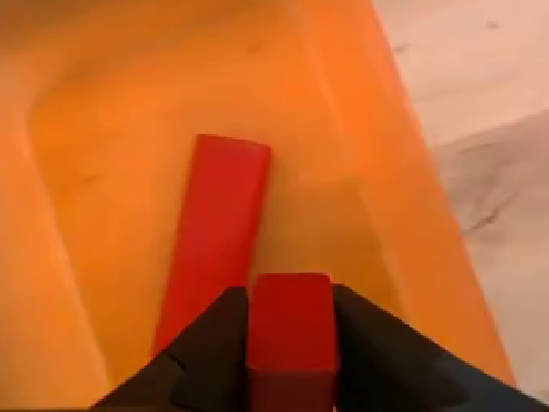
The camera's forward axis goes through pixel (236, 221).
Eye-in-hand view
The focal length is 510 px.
What move, in centimeters along the camera axes (x right, y down, z forward), would bring the gripper's fingertips exactly to the bar? -> [-1.7, -1.5, 5.9]
